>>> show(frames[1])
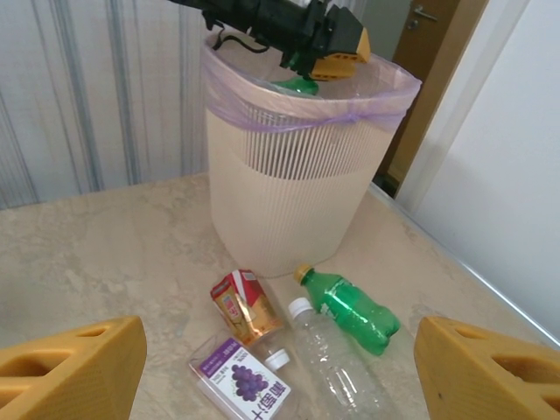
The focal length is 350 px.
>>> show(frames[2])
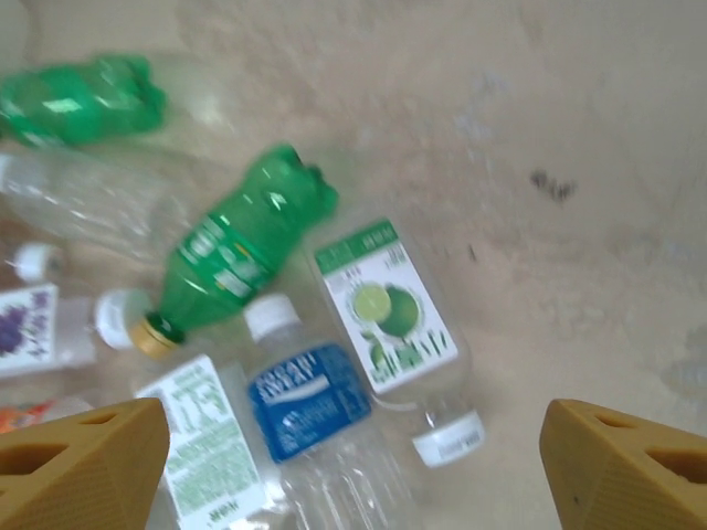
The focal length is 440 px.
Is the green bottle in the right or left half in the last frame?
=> left
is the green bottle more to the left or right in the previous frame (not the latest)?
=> right
